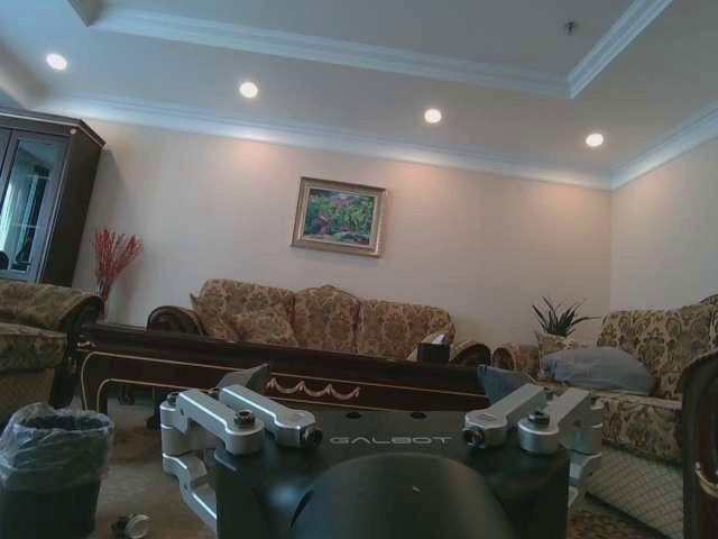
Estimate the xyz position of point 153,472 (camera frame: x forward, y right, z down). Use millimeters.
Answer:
(1608, -738, 736)

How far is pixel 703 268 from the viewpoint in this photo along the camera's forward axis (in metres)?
3.07

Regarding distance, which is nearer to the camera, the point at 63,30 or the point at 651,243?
the point at 63,30

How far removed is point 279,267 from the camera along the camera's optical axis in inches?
151.30

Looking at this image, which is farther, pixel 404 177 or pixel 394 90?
pixel 404 177

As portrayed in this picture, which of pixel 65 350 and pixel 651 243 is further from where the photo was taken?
pixel 651 243

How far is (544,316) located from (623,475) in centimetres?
246.7

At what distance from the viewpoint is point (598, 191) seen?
420.4 centimetres

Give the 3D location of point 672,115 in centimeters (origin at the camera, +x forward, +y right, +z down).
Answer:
(328.5, 241.8, -119.4)

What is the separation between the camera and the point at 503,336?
12.661 ft

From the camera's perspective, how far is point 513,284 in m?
3.98

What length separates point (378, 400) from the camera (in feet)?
5.60

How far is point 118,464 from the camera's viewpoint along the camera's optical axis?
5.323ft

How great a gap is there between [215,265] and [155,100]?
160.5cm

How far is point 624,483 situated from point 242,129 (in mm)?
3780

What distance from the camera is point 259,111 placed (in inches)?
154.06

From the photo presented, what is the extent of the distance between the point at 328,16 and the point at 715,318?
2790mm
